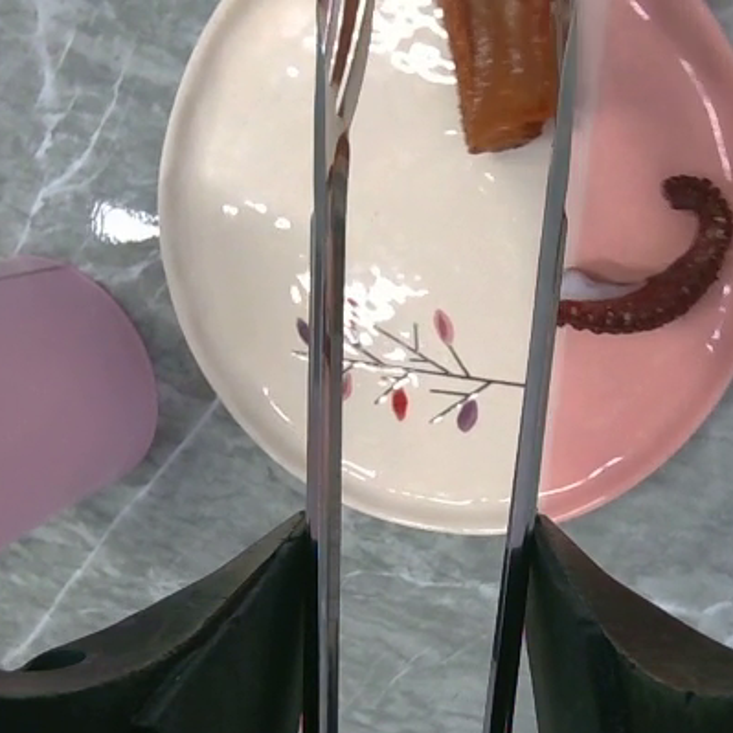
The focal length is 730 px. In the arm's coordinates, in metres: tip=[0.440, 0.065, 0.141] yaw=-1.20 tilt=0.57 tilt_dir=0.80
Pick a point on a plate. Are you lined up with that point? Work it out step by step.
Plate: pixel (441, 239)
Going straight down, the gripper lands at: (521, 376)
Gap right in the picture ≈ -0.029 m
Gap up in the picture ≈ 0.046 m
Picture right, in the arm's axes = (cos(yaw), sin(yaw)) = (cos(-1.20), sin(-1.20)) = (0.362, -0.932)
Picture up, in the arm's axes = (-sin(yaw), cos(yaw)) = (0.932, 0.362)
Move = gap right · picture right + gap up · picture up = -0.029 · (0.362, -0.932) + 0.046 · (0.932, 0.362) = (0.032, 0.044) m
Target = tip + move = (0.440, 0.065) + (0.032, 0.044) = (0.472, 0.109) m
Length of the move = √(0.032² + 0.044²) = 0.054 m
Lined up (within 0.02 m)? 0.054 ≥ 0.02, so no
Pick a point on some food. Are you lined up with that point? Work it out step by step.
Food: pixel (502, 41)
Going straight down, the gripper lands at: (521, 376)
Gap right in the picture ≈ -0.006 m
Gap up in the picture ≈ 0.103 m
Picture right, in the arm's axes = (cos(yaw), sin(yaw)) = (cos(-1.20), sin(-1.20)) = (0.362, -0.932)
Picture up, in the arm's axes = (-sin(yaw), cos(yaw)) = (0.932, 0.362)
Move = gap right · picture right + gap up · picture up = -0.006 · (0.362, -0.932) + 0.103 · (0.932, 0.362) = (0.094, 0.043) m
Target = tip + move = (0.440, 0.065) + (0.094, 0.043) = (0.534, 0.108) m
Length of the move = √(0.094² + 0.043²) = 0.103 m
Lined up (within 0.02 m)? 0.103 ≥ 0.02, so no
